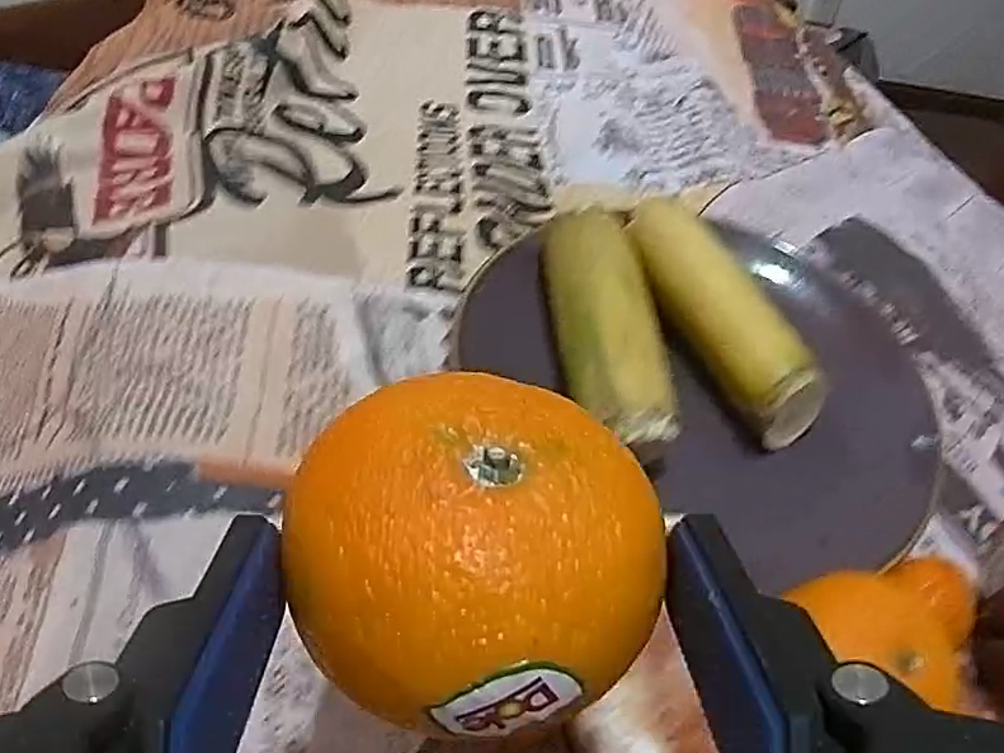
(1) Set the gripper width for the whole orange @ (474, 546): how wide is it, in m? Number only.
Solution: 0.057
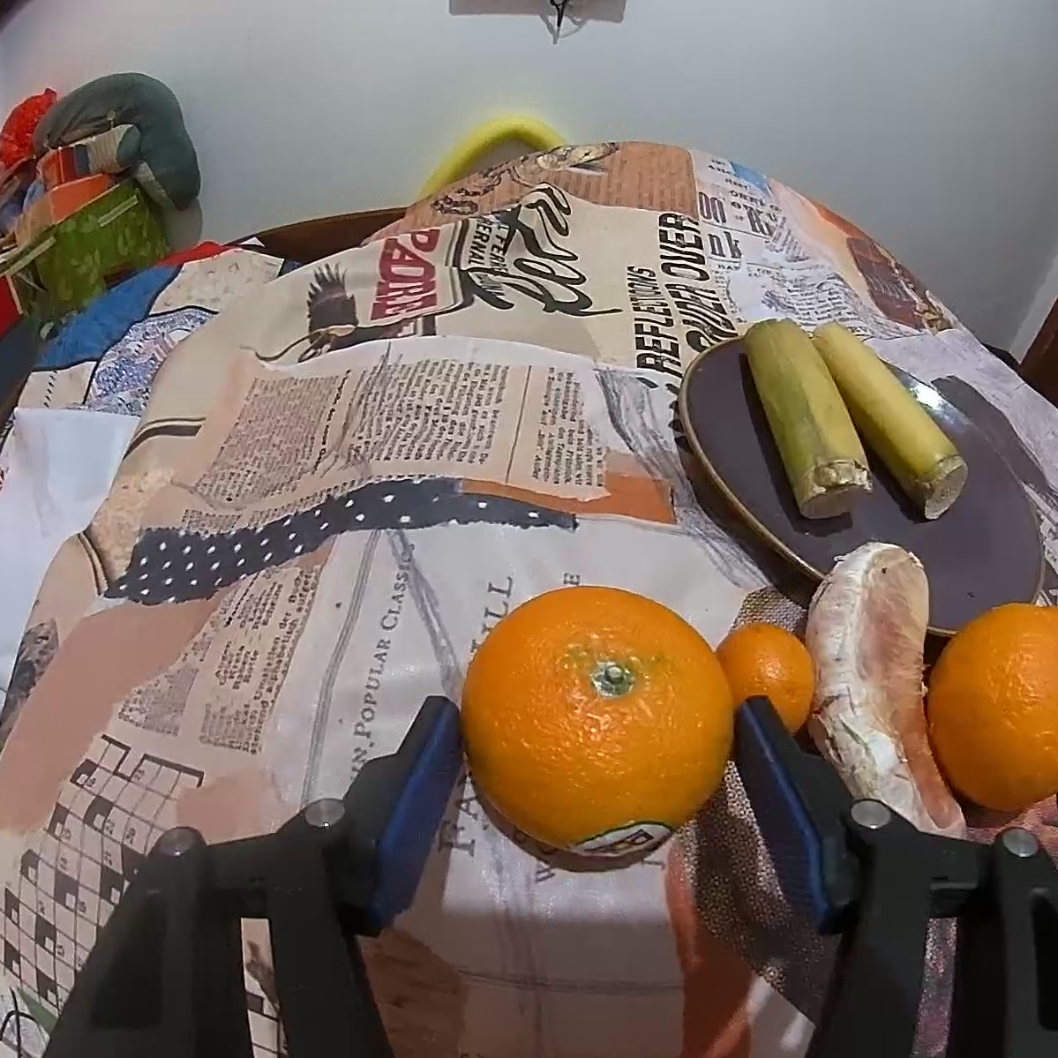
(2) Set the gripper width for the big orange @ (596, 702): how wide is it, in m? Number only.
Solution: 0.058
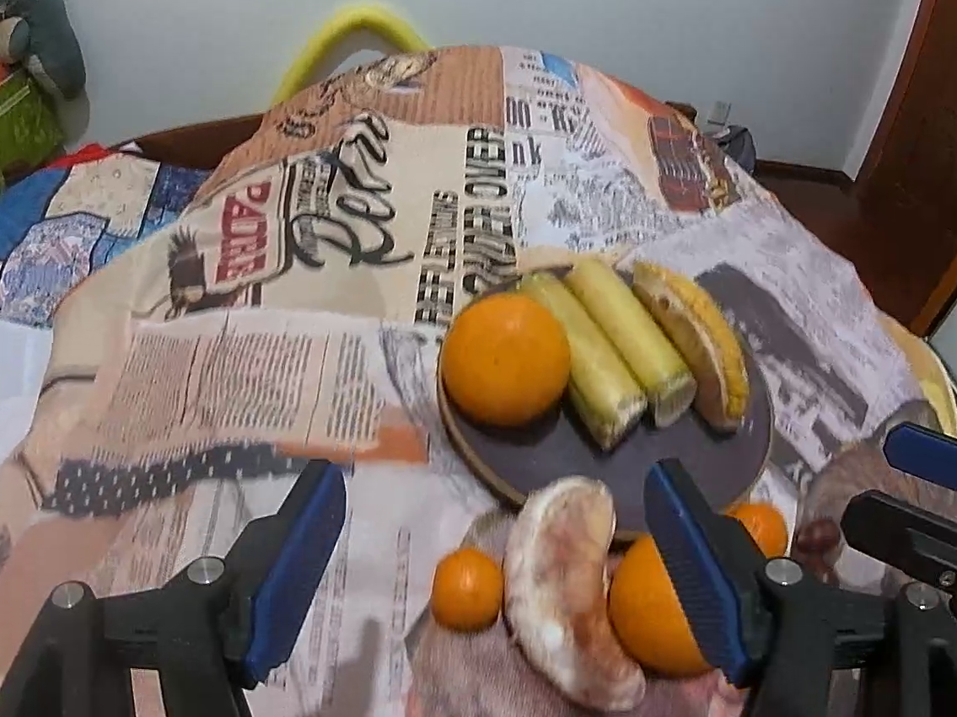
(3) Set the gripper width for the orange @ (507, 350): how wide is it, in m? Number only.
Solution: 0.065
